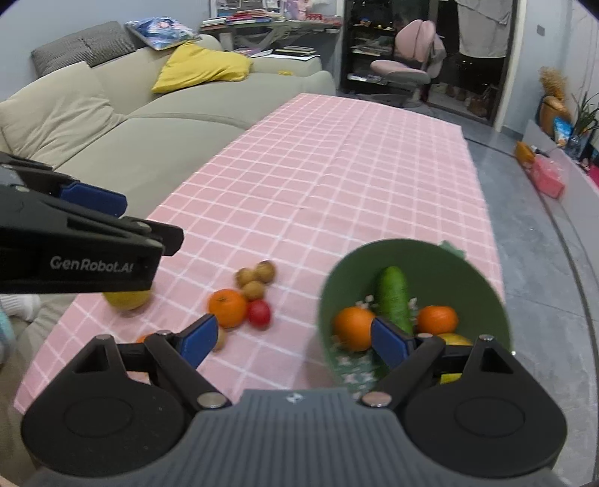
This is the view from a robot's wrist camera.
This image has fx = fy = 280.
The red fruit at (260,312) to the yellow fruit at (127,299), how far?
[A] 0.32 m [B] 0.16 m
B
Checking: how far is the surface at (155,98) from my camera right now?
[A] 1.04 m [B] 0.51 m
A
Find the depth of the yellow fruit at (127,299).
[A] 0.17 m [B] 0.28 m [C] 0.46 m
B
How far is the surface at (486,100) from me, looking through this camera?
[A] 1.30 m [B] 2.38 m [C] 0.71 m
B
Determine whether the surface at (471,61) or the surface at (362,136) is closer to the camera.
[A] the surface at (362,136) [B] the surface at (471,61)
A
